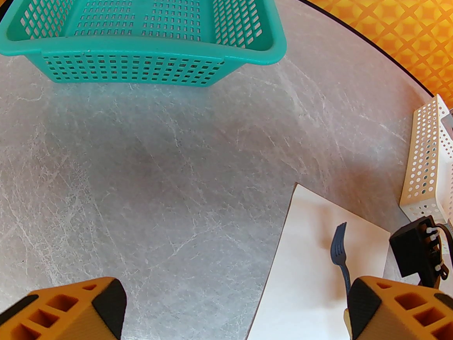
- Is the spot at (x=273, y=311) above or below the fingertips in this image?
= below
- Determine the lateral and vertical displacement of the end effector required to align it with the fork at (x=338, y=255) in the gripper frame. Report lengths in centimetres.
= right by 14.0 and down by 14.3
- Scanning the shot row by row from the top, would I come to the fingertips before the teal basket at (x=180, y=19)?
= no
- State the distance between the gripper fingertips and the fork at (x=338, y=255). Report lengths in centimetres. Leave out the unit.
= 23.9
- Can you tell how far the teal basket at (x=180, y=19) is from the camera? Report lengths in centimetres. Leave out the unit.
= 30.6
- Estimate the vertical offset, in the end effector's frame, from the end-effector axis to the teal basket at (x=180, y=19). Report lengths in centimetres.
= up by 11.3
